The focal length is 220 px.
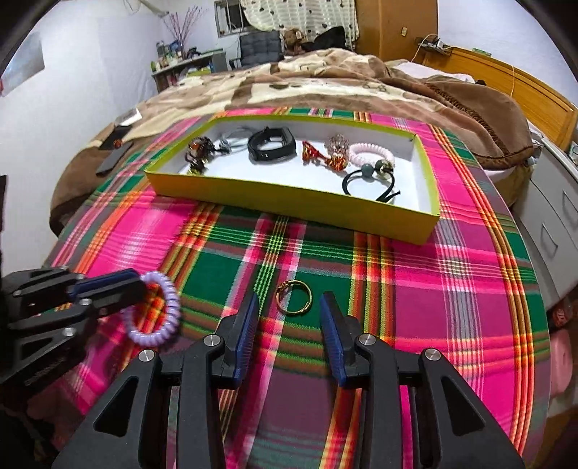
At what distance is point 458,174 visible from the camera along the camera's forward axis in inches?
8.33

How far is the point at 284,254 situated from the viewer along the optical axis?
159 millimetres

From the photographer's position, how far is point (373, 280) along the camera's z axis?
5.46 inches

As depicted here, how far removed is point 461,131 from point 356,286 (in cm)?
65.0

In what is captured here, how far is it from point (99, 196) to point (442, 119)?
2.803 feet

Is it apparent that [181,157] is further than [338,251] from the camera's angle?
Yes

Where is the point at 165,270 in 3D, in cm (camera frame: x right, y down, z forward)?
(-9.6, 2.3, 15.6)

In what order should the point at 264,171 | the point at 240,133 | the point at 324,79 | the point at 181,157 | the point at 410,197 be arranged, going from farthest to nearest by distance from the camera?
1. the point at 324,79
2. the point at 240,133
3. the point at 181,157
4. the point at 264,171
5. the point at 410,197

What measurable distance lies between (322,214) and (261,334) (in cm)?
9.6

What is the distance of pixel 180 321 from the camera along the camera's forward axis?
12.9 cm

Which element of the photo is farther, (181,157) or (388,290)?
(181,157)

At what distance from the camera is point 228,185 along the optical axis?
0.173 meters

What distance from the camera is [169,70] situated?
1627mm

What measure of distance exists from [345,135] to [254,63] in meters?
2.319

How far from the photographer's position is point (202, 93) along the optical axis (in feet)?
2.489

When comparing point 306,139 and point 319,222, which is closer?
point 319,222

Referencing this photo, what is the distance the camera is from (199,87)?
83.0cm

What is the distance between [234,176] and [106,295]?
0.558 feet

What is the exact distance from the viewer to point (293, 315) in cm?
12.9

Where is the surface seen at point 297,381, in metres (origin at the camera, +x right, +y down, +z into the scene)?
(0.006, 0.076, 0.104)

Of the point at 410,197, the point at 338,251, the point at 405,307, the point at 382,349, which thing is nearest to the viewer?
the point at 382,349

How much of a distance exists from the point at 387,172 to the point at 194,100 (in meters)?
0.825

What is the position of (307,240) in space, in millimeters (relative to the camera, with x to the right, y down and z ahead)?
(15, -1, 164)
